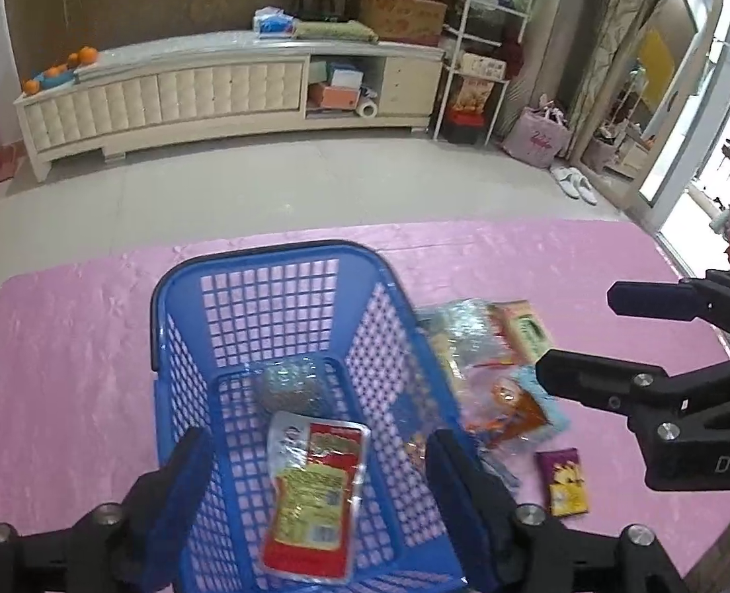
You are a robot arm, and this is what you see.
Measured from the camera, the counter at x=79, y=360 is 0.335 meters away.
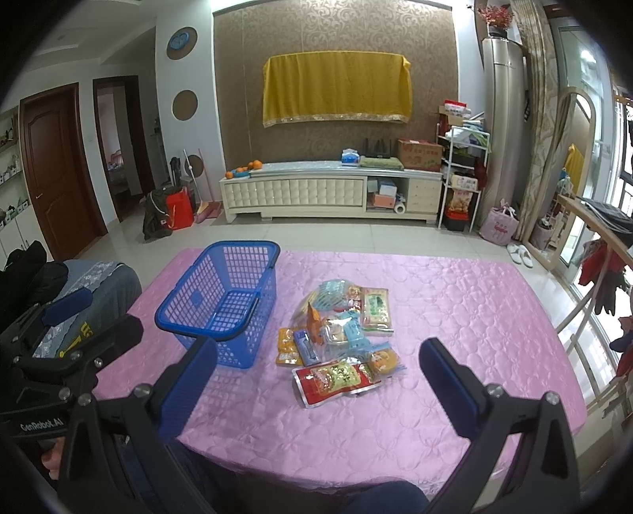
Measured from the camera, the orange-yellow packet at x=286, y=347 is 0.434 meters away.
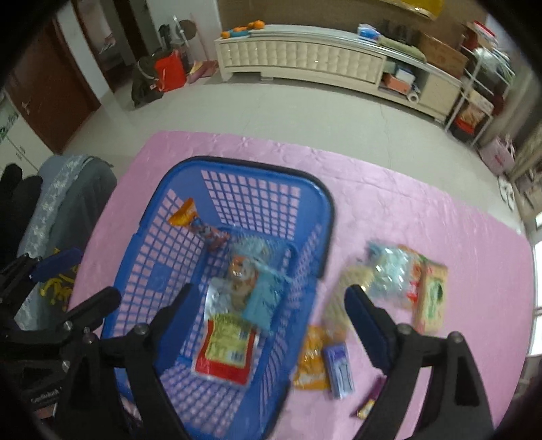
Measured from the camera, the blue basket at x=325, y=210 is 0.168 meters away.
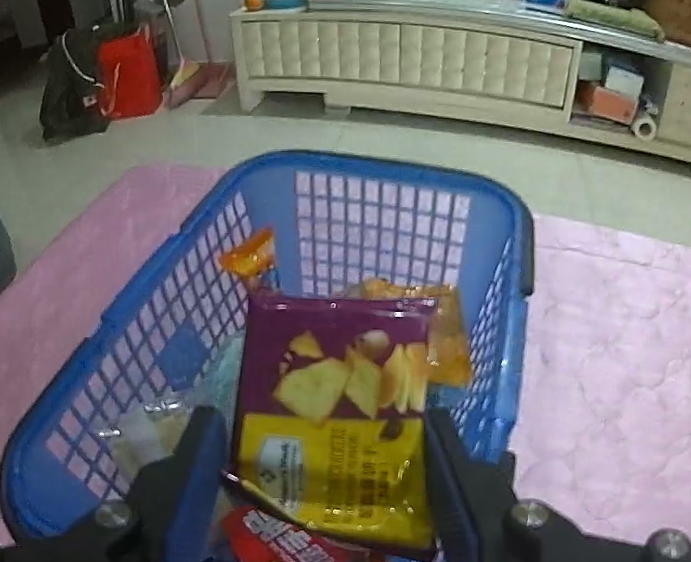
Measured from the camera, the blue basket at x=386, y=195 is 0.297 meters away.
